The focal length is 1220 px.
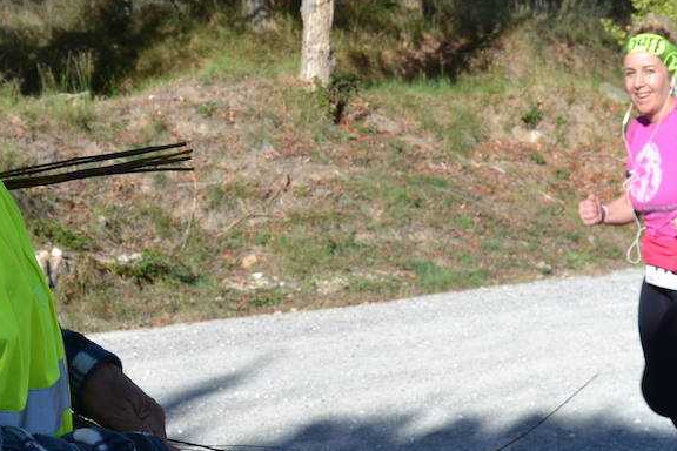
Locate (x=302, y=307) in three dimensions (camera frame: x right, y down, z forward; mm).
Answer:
(-311, 701, 10550)

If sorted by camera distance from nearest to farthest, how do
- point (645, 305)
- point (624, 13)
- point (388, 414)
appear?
point (645, 305) → point (388, 414) → point (624, 13)

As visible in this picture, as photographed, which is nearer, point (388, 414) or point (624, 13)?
point (388, 414)

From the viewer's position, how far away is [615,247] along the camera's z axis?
13492 mm

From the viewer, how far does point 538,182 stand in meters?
16.1

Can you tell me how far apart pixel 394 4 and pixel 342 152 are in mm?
7948

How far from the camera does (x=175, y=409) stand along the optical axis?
6.91 m

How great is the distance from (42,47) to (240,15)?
3465 millimetres

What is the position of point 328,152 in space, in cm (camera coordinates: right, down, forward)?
(-13, -92, 1529)

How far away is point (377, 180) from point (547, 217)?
206 cm

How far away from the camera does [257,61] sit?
1848cm

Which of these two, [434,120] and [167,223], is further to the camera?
[434,120]

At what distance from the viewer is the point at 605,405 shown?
6851 millimetres

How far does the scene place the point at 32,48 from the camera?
19.0 meters

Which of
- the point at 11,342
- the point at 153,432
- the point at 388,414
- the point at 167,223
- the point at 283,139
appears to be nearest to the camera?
the point at 11,342

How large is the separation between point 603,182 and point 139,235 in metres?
7.12

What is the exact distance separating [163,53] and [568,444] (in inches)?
565

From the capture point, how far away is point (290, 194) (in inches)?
541

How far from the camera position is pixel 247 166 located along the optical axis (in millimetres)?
14348

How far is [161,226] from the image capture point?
12.3 m

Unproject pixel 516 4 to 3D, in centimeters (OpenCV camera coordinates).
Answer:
(349, -435, 2398)

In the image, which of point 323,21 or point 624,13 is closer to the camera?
point 323,21

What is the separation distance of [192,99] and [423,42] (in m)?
6.92
